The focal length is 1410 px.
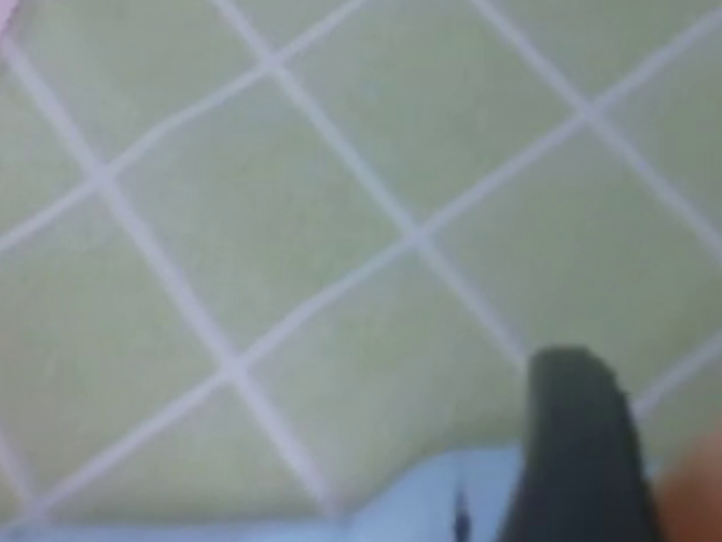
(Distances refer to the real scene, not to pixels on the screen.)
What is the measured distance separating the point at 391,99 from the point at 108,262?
0.07 metres

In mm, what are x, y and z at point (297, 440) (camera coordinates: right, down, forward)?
(-11, 31, 258)

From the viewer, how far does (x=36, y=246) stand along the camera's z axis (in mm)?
284

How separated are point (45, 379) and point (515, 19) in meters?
0.12

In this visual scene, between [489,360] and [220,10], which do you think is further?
[220,10]

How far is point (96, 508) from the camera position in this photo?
25.7 cm

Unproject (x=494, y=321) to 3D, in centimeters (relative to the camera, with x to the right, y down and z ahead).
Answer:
(2.5, 0.9, 26.2)

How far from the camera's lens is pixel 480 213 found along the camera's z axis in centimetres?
27.2

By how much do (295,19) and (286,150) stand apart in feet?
0.11

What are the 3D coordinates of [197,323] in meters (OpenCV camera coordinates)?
(-0.031, 0.010, 0.271)

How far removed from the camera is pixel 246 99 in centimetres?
29.3

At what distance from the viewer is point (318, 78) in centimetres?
29.2

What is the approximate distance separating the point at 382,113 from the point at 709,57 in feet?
0.22

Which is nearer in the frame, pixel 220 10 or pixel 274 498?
pixel 274 498

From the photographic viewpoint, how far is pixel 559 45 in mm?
286

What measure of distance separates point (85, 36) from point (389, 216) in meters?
0.08

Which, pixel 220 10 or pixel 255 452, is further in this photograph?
pixel 220 10

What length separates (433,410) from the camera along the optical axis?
256mm

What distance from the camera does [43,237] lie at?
0.28 metres

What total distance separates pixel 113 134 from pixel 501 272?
88 millimetres

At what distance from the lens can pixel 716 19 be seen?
28.3cm
